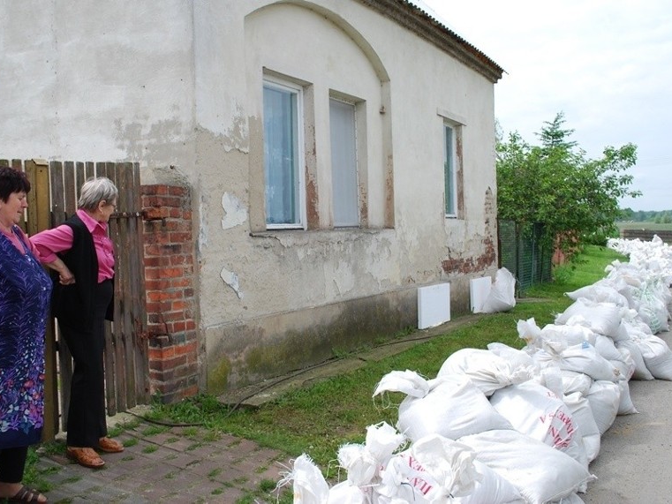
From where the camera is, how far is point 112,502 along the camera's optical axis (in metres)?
3.23

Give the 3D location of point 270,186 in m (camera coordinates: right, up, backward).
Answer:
(-0.65, 0.65, -6.31)

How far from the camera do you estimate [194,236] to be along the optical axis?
497 cm

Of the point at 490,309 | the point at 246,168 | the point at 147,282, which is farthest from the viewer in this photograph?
the point at 490,309

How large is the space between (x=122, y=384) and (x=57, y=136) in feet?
8.06

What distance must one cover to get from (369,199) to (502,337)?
8.02 feet

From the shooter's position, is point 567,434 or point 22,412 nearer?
point 22,412

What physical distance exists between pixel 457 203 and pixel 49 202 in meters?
7.75

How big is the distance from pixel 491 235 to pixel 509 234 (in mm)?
1921

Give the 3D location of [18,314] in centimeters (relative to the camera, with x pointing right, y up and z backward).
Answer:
(-144, -28, -287)

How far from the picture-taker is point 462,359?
406 cm

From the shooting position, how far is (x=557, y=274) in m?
16.3

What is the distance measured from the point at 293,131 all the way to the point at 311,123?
215 mm

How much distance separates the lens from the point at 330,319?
22.1 feet

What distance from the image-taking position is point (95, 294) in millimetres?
3749

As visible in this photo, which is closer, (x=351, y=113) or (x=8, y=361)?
(x=8, y=361)

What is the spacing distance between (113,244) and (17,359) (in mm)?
1637

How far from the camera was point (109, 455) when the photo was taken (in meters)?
3.86

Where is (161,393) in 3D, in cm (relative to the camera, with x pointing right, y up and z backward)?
(-128, -103, -465)

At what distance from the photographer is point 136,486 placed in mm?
3443

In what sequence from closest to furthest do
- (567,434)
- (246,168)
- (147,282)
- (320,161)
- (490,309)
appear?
(567,434)
(147,282)
(246,168)
(320,161)
(490,309)

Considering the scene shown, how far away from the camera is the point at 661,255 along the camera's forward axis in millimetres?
17197

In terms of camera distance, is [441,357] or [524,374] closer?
[524,374]
